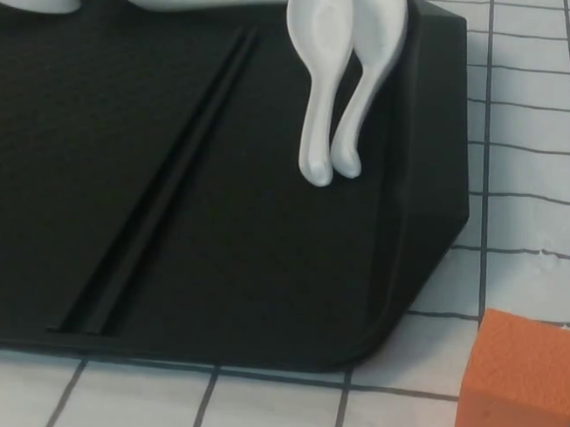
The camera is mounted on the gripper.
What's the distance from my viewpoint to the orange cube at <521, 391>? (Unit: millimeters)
That's 229 mm.
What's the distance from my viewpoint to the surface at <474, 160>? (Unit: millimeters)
That's 378 mm.
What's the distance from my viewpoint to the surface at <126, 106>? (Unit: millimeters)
That's 417 mm.
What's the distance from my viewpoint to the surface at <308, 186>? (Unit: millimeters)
That's 364 mm.
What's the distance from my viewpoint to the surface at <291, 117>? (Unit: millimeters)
That's 409 mm.
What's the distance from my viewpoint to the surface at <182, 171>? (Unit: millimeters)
That's 373 mm.
